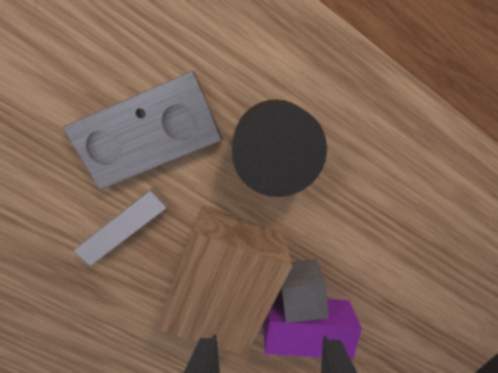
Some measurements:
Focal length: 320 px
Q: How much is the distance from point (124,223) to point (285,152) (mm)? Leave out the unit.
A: 110
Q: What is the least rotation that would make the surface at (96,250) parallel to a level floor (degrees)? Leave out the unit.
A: 0
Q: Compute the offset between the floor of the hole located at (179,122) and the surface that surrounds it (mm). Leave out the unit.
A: 5
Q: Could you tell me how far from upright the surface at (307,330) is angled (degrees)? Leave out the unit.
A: 90
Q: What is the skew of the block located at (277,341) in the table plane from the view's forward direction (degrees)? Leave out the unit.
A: 83
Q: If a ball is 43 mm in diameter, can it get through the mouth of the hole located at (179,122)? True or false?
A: false
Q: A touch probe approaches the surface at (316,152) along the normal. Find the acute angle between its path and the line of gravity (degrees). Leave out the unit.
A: 0
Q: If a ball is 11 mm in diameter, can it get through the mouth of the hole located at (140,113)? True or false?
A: false
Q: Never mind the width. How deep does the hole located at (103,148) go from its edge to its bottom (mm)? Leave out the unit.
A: 4
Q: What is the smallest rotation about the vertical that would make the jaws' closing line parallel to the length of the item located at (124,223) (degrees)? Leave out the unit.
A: 36
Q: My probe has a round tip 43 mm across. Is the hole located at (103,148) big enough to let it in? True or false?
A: false
